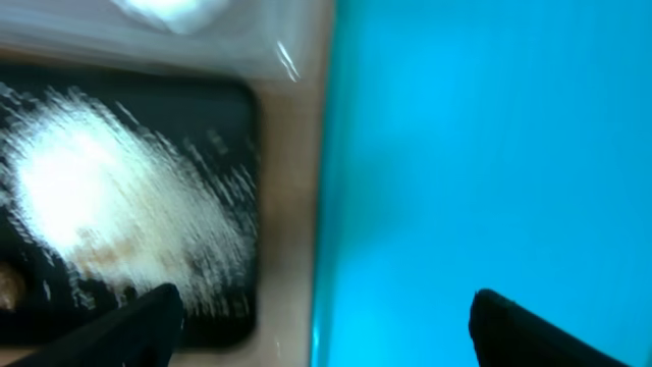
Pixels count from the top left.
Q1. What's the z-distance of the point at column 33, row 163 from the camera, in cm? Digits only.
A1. 22.9

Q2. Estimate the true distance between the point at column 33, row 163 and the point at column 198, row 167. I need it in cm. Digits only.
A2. 11.4

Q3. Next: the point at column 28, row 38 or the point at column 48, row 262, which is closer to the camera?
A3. point at column 28, row 38

